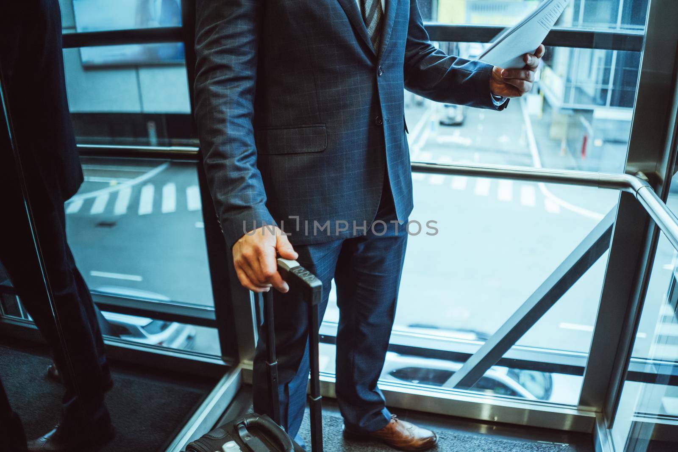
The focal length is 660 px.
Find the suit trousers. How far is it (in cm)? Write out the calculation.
Position in the image: (354, 331)
Edges: (295, 434), (389, 190)
Apparent span = sqrt((389 - 295)^2 + (434 - 190)^2) = 261 px
True span: about 74.0 cm
Distance = focal length * true span / apparent span = 660 * 74.0 / 261 = 187.1 cm
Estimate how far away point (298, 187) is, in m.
1.606
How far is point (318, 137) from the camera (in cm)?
158.2
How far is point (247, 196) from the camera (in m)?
1.424
